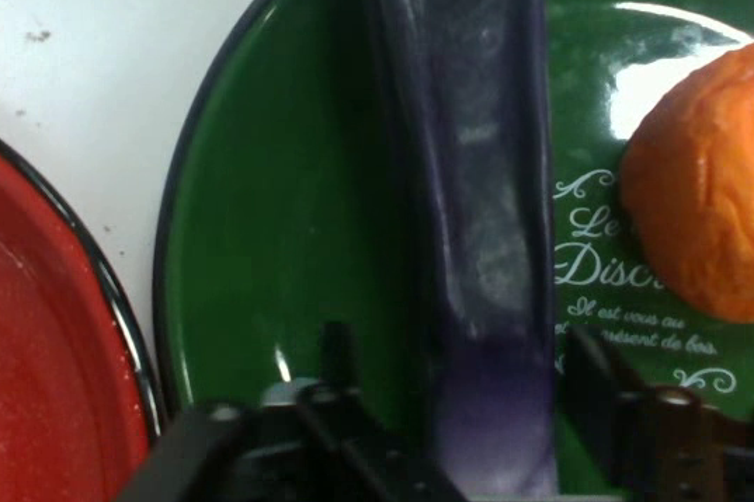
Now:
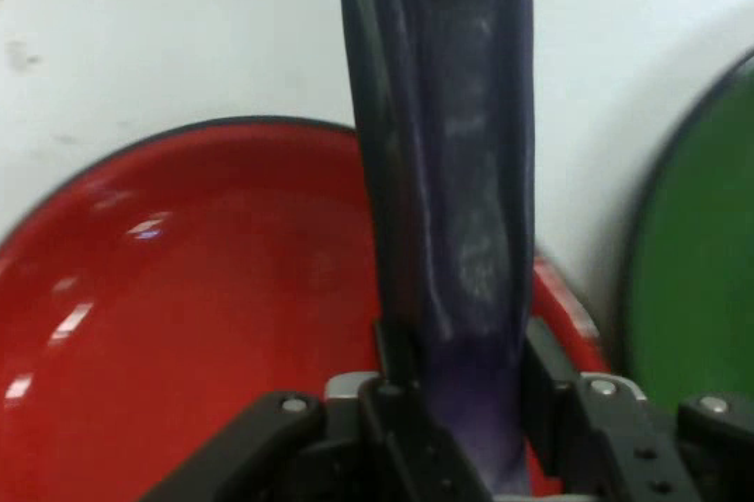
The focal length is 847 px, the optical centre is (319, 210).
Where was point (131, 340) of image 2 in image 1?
out of view
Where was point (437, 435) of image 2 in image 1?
on the gripper
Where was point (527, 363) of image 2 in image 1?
on the gripper
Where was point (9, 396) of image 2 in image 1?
out of view
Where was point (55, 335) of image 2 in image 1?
out of view
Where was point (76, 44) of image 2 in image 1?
out of view
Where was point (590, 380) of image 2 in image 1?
on the gripper
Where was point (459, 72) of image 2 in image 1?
moved
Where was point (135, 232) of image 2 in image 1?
out of view
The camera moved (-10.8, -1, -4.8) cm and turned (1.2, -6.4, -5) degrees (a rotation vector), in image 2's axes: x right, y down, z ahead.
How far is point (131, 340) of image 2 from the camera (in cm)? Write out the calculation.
Same point in image 1: out of view, so can't triangulate
Depth ~ 31.9 cm
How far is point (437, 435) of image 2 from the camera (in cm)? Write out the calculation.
Same point in image 1: it moves with the camera, so can't triangulate
Depth ~ 11.7 cm
